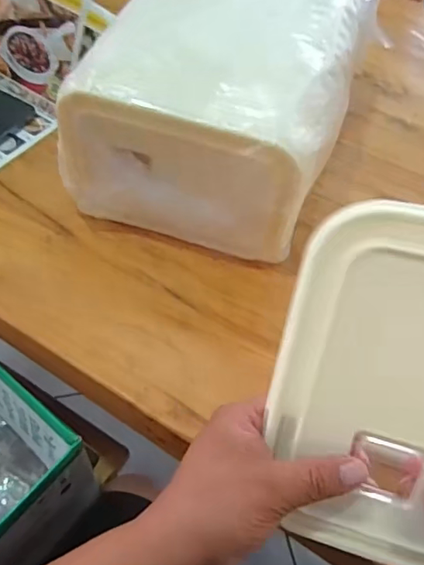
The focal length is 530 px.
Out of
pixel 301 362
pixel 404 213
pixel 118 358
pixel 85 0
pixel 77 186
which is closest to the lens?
pixel 404 213

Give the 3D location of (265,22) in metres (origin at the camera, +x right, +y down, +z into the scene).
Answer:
(0.042, -0.212, 0.453)

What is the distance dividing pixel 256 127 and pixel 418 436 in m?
0.224

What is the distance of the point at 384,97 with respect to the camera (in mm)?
649

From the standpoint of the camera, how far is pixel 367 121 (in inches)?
24.47

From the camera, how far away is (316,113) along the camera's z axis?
0.412 meters

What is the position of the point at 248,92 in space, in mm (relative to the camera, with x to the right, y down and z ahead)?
(25, -138, 400)

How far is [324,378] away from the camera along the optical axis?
11.35 inches

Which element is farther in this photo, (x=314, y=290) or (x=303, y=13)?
(x=303, y=13)

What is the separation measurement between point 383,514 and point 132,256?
0.289m

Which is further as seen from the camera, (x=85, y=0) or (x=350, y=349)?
(x=85, y=0)

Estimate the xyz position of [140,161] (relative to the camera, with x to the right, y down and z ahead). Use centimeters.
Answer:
(-5.9, -9.8, 43.2)

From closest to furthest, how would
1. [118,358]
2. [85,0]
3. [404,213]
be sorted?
1. [404,213]
2. [118,358]
3. [85,0]

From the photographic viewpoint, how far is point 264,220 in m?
0.430

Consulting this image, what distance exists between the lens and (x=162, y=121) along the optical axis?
39.2 centimetres

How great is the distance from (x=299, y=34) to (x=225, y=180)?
0.466 ft

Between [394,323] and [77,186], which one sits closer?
[394,323]

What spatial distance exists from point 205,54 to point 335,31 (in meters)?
0.122

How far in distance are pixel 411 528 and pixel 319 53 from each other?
1.138ft

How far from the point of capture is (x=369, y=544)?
0.308m

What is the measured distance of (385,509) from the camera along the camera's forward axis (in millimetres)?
307

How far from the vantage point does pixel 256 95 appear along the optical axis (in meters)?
0.399

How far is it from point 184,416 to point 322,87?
0.272 m
